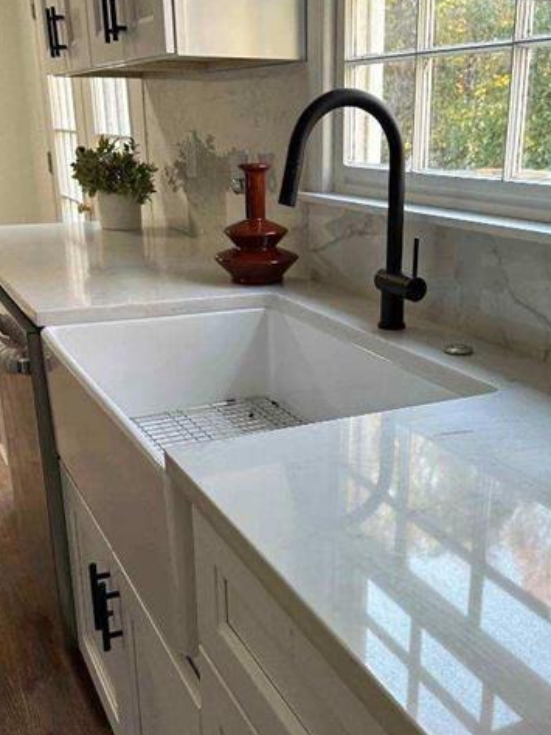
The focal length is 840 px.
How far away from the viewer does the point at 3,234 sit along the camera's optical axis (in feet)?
9.43

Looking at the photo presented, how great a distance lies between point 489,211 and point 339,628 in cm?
107

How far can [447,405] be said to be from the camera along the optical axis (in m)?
1.12

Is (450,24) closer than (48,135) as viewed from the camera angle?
Yes

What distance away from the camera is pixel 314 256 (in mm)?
2099

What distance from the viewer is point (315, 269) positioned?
2096 millimetres

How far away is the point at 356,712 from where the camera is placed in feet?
2.00

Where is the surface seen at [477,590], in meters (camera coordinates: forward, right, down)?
(0.66, 0.16, 0.18)

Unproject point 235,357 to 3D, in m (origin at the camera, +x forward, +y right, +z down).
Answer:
(1.90, -0.09, -0.02)

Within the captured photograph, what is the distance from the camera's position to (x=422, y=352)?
1.39m

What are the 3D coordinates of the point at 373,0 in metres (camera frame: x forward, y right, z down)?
(1.90, 0.22, -0.80)

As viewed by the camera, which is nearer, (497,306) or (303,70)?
(497,306)

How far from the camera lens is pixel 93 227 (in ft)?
10.4

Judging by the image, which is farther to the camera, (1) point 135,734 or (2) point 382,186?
(2) point 382,186

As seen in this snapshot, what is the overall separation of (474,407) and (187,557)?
0.43 metres

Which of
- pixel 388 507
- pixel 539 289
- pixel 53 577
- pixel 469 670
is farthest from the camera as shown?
pixel 53 577

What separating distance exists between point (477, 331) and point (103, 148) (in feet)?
6.57

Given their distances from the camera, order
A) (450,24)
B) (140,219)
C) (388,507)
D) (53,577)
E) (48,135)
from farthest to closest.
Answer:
(48,135) > (140,219) > (53,577) > (450,24) > (388,507)

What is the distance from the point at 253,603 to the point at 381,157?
1.36 meters

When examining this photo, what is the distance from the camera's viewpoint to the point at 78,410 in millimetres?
1520

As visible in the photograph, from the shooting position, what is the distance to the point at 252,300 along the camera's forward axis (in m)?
1.91

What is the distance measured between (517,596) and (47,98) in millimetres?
4945

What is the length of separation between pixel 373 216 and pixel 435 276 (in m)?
0.28
